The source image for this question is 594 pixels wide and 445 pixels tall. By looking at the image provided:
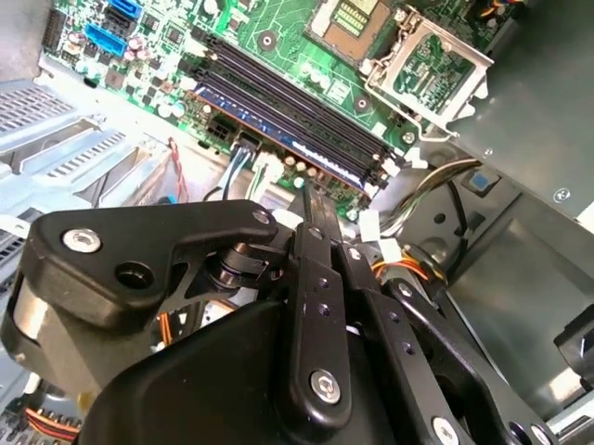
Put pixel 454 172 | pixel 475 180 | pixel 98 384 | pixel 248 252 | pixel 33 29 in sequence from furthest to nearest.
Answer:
1. pixel 475 180
2. pixel 454 172
3. pixel 33 29
4. pixel 248 252
5. pixel 98 384

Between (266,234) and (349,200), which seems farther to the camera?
(349,200)

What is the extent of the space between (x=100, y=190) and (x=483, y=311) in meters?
0.28

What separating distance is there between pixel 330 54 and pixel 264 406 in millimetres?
229

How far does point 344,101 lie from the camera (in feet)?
0.83

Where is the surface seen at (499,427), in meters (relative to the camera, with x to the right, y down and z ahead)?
(0.044, 0.044, 0.078)

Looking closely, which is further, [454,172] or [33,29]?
[454,172]

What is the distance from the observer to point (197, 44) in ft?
0.71

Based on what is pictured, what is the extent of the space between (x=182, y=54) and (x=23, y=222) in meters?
0.15

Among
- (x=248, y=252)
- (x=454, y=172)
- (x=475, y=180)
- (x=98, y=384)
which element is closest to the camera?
(x=98, y=384)

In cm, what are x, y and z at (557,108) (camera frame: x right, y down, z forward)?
(12.6, -5.5, 17.5)

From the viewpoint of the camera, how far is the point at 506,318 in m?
0.27

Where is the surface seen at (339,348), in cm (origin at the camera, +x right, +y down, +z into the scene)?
(0.9, 2.6, 7.5)

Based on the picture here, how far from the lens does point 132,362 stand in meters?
0.06

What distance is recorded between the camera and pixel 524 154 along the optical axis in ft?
0.59

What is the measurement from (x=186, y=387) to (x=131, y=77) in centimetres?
23.8

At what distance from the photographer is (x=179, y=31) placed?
0.23 metres

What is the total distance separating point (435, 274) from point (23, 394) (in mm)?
264

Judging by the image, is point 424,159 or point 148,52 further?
point 424,159

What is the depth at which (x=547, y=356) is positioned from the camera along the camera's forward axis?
0.23m

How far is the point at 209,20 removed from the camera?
0.747 ft

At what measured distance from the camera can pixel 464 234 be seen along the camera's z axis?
31.5cm

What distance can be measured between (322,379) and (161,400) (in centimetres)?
2.7
